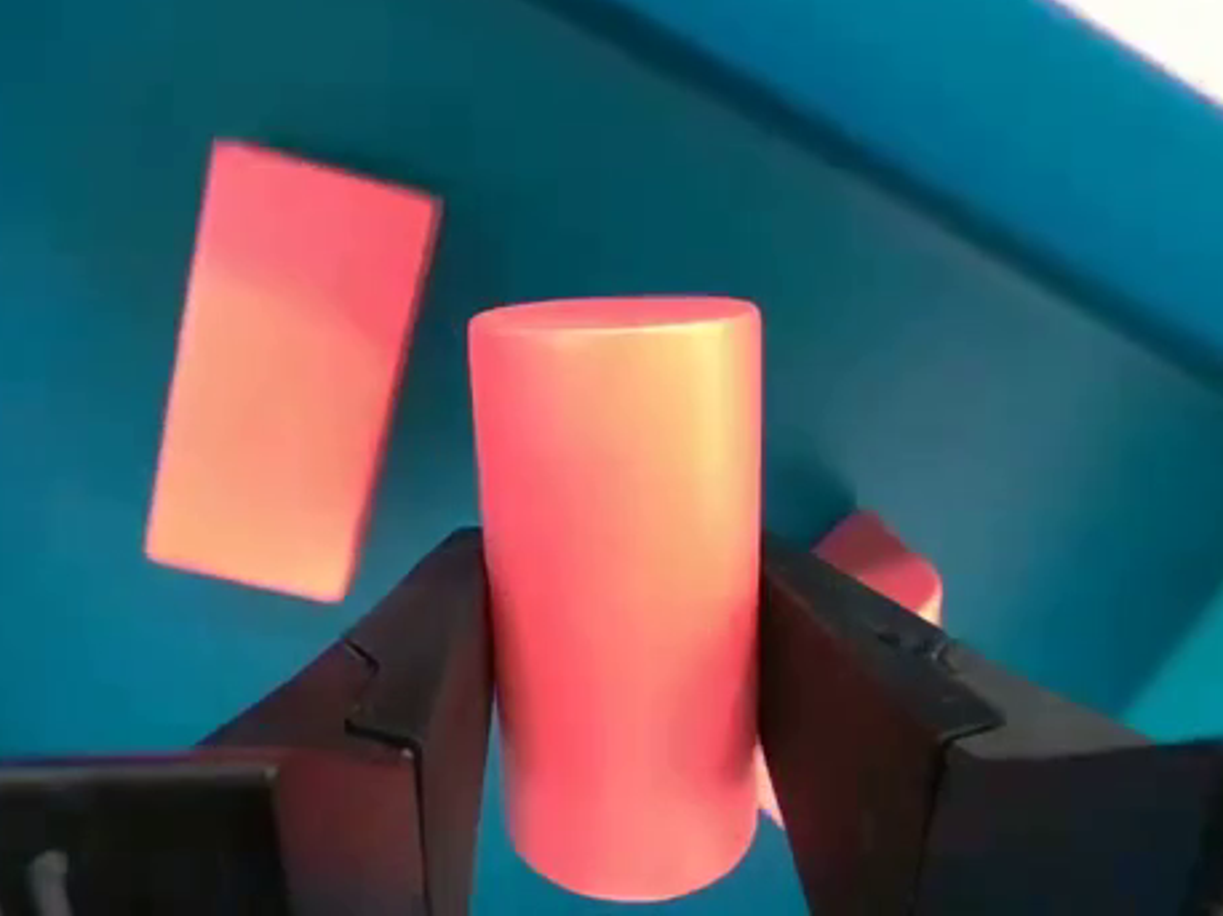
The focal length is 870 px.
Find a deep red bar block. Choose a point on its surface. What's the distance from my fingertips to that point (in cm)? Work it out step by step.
Where the fingertips would meet: pixel (639, 577), depth: about 10.9 cm
Deep red bar block: pixel (311, 236), depth: about 12.6 cm
Forward = object depth - fingertip depth = 12.6 - 10.9 = 1.7 cm
Right of the fingertips: about -4.6 cm
Down from the fingertips: about -4.6 cm
Distance = sqrt(forward^2 + right^2 + down^2) = sqrt(1.7^2 + (-4.6)^2 + (-4.6)^2) = 6.7 cm
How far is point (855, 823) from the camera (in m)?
0.074
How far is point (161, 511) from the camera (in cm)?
13.6
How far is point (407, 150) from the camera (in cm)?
13.8
